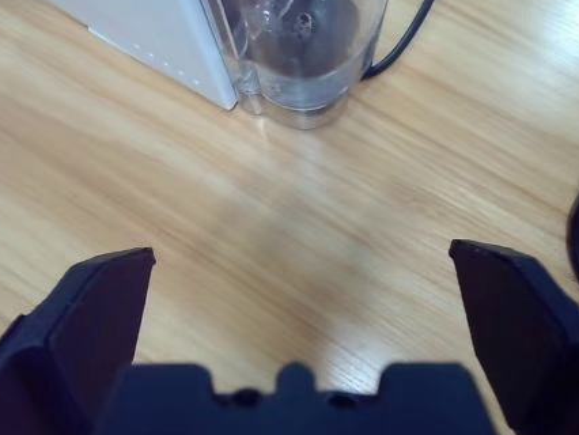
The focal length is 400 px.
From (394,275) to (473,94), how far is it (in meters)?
0.134

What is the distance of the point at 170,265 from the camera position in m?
0.269

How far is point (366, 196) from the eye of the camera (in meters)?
0.271

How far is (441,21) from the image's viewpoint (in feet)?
0.971

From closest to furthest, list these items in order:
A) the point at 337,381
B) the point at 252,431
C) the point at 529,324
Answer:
the point at 252,431 → the point at 529,324 → the point at 337,381

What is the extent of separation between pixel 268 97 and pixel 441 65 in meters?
0.124

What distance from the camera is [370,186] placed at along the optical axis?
0.273m

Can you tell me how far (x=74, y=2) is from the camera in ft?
0.918

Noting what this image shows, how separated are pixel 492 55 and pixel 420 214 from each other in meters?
0.121

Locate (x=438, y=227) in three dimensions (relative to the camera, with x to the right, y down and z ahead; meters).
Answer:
(0.097, 0.007, 0.264)

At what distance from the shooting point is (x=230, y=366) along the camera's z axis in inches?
9.89

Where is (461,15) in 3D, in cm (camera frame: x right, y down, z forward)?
(11.9, -13.8, 29.6)

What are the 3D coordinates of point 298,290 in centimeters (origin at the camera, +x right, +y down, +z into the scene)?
(0.6, 4.7, 26.0)

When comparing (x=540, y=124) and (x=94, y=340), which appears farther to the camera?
(x=540, y=124)

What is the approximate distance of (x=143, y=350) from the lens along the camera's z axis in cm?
25.7

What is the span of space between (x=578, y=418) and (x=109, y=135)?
30.1 cm

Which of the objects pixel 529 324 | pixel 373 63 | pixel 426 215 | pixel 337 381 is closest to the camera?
pixel 529 324

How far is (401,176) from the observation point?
273 mm

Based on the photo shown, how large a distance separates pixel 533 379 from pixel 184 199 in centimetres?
23.9

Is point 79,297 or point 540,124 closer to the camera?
point 79,297

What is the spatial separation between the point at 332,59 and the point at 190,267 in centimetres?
15.2

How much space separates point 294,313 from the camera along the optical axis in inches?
10.10

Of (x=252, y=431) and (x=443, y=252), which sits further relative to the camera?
(x=443, y=252)
